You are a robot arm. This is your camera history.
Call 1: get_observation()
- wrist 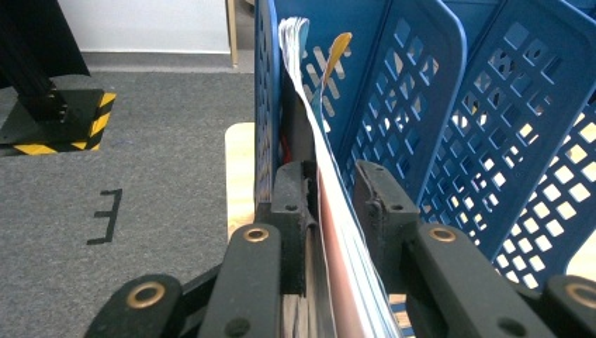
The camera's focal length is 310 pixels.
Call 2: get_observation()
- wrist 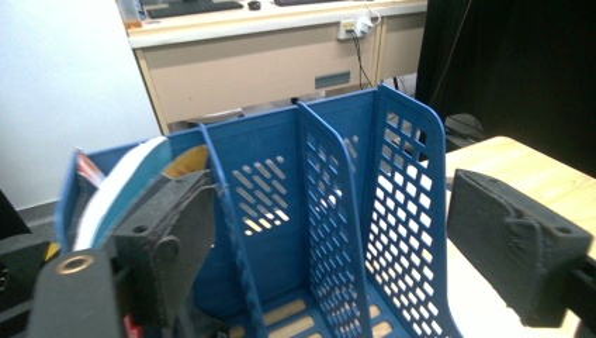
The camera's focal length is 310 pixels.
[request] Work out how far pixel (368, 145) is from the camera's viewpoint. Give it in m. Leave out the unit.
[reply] 0.32
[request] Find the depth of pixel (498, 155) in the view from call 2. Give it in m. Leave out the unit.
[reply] 0.65
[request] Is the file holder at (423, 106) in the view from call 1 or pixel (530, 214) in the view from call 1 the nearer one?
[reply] file holder at (423, 106) in the view from call 1
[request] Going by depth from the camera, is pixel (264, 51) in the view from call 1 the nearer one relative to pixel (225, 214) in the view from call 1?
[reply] Yep
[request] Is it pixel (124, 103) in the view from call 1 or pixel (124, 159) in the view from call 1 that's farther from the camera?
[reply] pixel (124, 103) in the view from call 1
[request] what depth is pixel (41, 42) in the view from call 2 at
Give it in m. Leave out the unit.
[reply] 1.08
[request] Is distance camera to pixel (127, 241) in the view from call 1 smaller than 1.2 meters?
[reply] Yep
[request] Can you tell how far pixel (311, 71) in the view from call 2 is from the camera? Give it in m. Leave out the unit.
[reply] 1.60
